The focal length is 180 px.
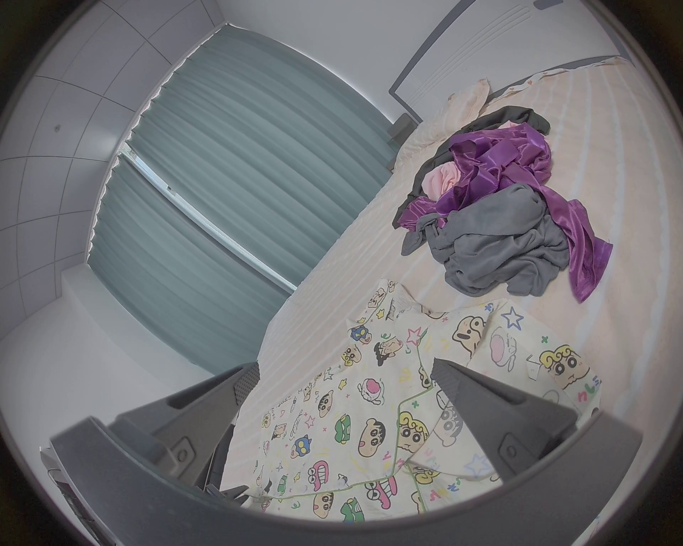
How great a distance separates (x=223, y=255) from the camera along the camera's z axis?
142.5cm

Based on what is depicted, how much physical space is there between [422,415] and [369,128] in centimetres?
185.7

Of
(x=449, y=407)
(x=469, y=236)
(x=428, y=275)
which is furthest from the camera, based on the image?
(x=428, y=275)

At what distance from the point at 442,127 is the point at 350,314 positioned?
0.873 metres

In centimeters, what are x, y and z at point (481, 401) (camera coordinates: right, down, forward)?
(5.4, 5.0, 5.1)

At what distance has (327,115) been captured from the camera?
1.255 meters

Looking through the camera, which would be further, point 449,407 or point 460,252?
point 460,252

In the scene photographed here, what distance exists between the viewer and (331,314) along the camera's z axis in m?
0.538

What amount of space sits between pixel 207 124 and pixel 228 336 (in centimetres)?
201.7

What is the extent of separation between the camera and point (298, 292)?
1.151 meters

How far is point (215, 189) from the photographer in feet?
4.127

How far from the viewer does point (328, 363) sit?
380 millimetres

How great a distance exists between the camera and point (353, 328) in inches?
14.56

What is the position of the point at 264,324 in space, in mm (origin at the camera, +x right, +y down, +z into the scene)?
(-758, 507, 1685)

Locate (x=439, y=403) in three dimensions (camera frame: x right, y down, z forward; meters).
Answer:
(0.102, 0.137, 0.153)

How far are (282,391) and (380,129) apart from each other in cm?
192.0

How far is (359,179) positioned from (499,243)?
150.0 centimetres

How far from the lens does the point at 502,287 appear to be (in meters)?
0.179

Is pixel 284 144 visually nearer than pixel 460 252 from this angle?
No

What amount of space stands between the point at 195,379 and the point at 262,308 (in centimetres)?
123.6

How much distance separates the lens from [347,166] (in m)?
1.410

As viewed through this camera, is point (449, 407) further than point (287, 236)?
No

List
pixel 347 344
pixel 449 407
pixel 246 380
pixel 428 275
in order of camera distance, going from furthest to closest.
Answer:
pixel 347 344 > pixel 428 275 > pixel 449 407 > pixel 246 380
